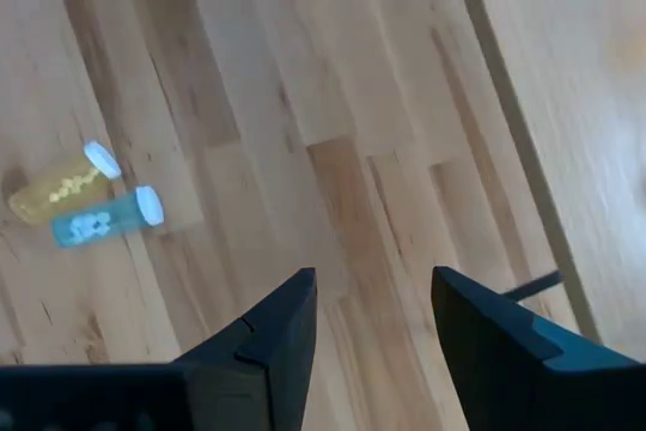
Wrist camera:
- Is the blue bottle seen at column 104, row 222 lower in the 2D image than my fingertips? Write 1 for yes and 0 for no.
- 0
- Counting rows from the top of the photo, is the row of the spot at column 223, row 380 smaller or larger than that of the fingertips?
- Larger
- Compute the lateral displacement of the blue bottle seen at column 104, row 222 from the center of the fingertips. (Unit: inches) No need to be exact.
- Left 7 inches
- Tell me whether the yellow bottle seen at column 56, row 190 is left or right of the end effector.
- Left
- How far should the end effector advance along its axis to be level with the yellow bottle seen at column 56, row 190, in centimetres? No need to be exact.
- Roughly 16 centimetres
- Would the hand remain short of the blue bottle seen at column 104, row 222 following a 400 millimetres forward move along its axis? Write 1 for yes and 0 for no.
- 0
